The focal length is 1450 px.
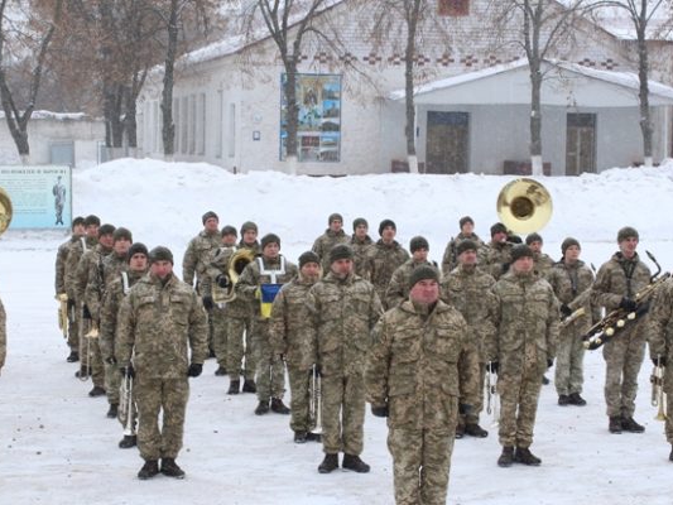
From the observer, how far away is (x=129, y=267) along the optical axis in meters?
13.0

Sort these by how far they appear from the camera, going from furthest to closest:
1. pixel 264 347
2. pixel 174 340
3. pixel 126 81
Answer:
pixel 126 81 → pixel 264 347 → pixel 174 340

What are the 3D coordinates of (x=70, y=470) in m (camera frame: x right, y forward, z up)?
(-2.17, 11.82, -1.77)

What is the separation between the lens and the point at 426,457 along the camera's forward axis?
30.5 feet

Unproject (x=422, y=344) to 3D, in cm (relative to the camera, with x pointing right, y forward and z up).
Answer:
(55, 925, -58)

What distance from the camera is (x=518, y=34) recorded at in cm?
4914

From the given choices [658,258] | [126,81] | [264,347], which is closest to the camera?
[264,347]

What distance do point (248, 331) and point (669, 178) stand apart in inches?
1068

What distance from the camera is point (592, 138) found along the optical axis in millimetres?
49554

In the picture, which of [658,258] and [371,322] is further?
[658,258]

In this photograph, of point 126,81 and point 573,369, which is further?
point 126,81

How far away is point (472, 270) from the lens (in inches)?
530

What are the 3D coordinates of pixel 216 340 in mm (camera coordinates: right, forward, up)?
(-1397, 16918, -1022)

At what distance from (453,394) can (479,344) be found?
313cm

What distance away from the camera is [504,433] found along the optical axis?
11919mm

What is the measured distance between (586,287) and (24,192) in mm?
19165

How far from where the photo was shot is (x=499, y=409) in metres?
12.8

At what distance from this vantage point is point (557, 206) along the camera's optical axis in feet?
115

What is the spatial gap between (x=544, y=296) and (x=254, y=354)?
3.84 m

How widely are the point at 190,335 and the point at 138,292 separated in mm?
529

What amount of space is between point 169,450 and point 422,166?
121ft

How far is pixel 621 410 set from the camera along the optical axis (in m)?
13.4

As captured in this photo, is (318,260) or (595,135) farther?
(595,135)
